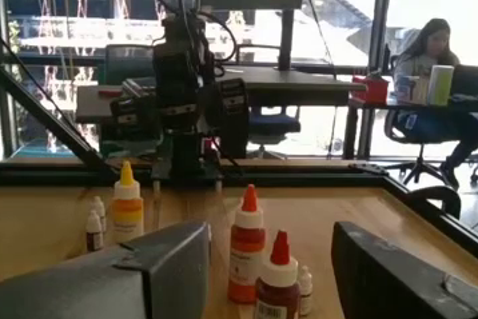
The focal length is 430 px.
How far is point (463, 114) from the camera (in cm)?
282.1
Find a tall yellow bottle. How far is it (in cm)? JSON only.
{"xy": [127, 204], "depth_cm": 47.8}
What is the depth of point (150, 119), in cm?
57.4
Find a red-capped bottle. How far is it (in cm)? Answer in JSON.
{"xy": [278, 295], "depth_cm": 31.9}
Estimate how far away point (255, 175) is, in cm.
80.1
